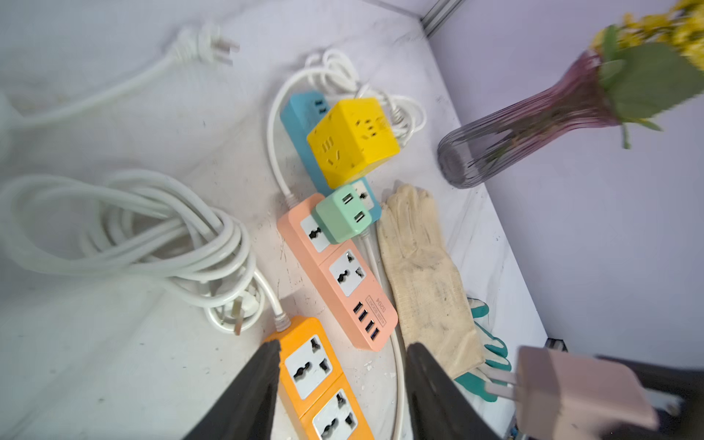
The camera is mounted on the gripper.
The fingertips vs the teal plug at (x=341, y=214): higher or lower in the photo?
lower
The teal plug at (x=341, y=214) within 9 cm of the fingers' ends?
nope
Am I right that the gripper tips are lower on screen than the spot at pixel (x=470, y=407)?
nope
